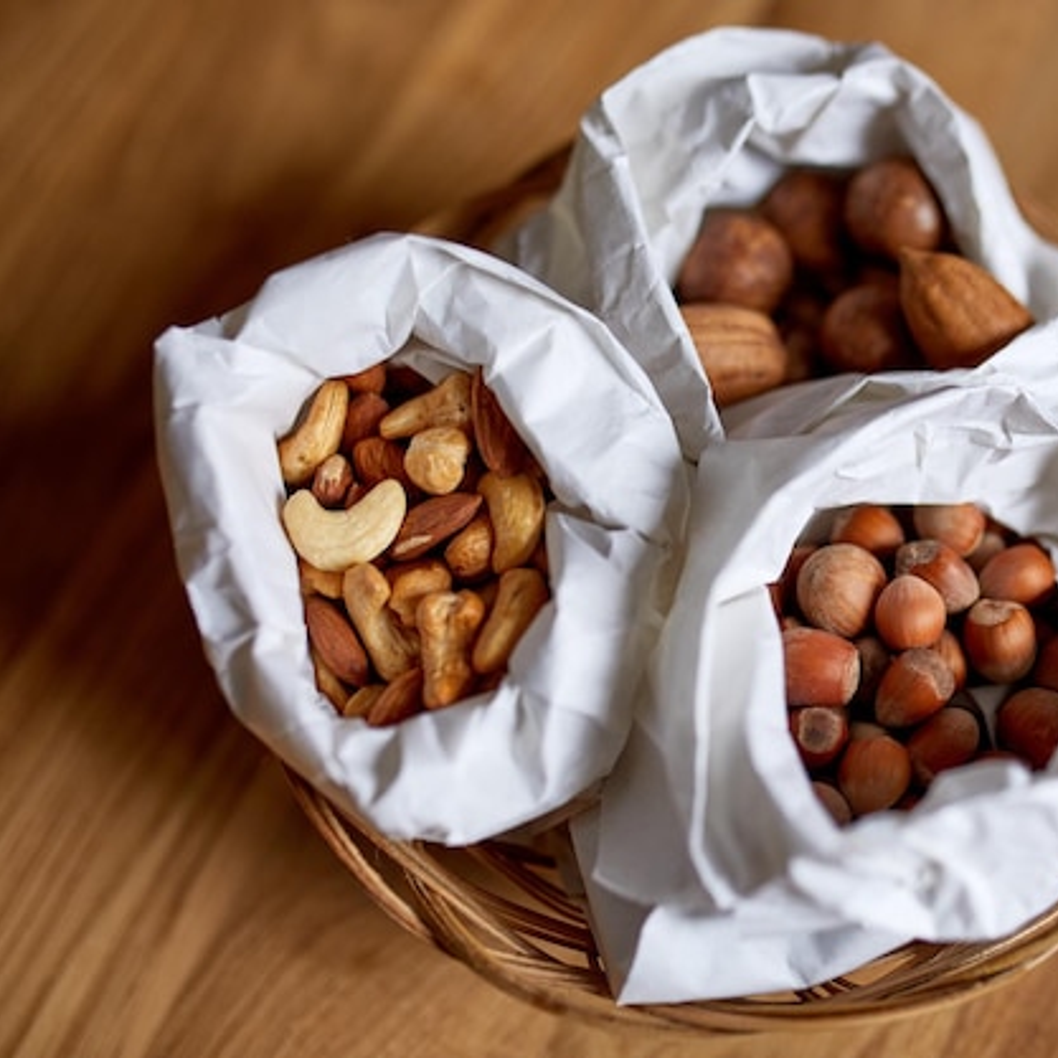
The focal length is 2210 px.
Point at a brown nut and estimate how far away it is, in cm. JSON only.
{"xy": [957, 308], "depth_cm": 51.4}
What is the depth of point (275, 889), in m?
0.511
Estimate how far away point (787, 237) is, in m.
0.557
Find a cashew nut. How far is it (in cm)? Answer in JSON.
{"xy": [346, 526], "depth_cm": 47.4}
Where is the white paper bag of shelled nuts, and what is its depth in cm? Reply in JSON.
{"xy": [978, 828], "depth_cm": 43.6}
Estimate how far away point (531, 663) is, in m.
0.453
